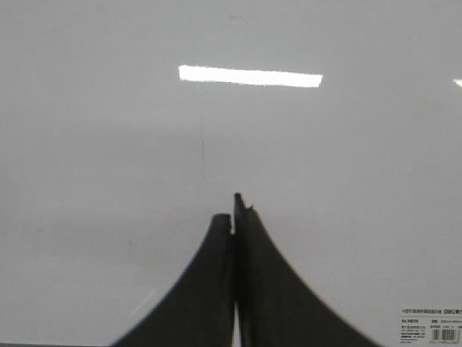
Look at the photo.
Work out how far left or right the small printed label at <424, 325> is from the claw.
Close to 14.6 cm to the right.
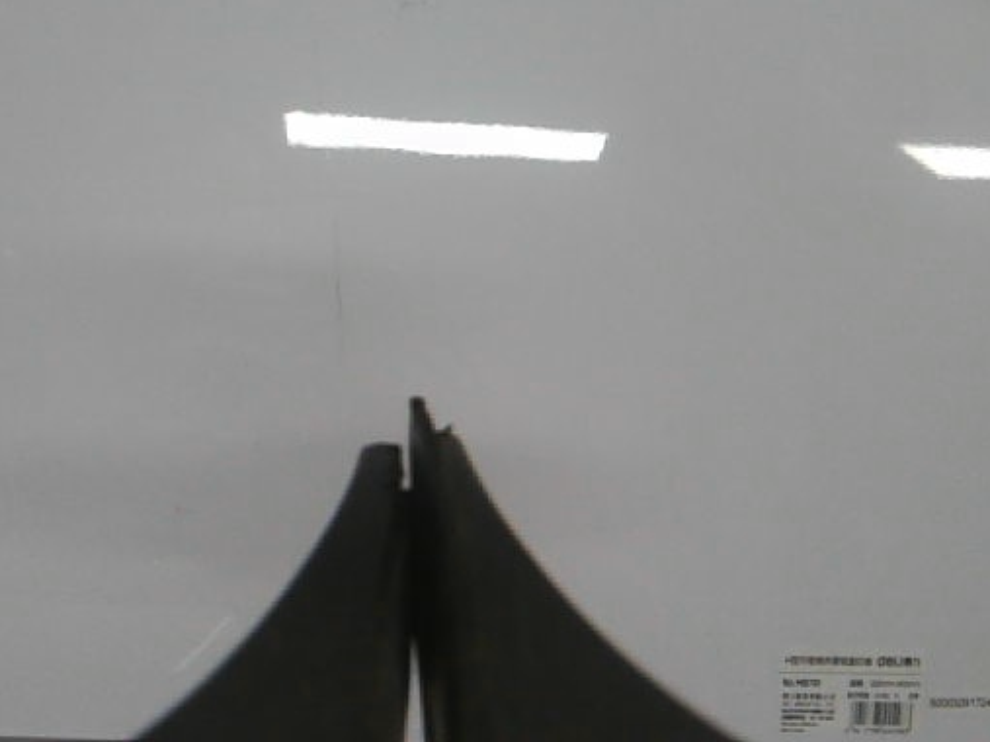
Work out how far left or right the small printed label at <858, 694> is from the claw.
Close to 15.4 cm to the right.
